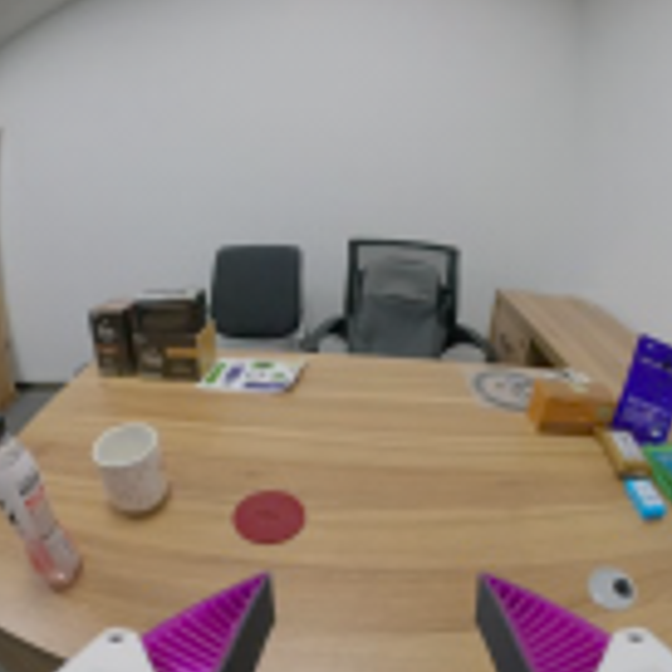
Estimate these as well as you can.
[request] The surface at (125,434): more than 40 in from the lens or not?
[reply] no
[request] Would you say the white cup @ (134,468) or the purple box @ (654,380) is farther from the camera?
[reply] That's the purple box.
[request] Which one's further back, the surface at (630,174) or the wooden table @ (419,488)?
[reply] The farther one is the surface at (630,174).
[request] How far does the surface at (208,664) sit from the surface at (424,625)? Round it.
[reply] Approximately 13 in.
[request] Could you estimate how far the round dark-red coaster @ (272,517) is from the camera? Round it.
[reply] Somewhere near 19 in.
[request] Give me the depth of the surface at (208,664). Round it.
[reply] Approximately 3 in.
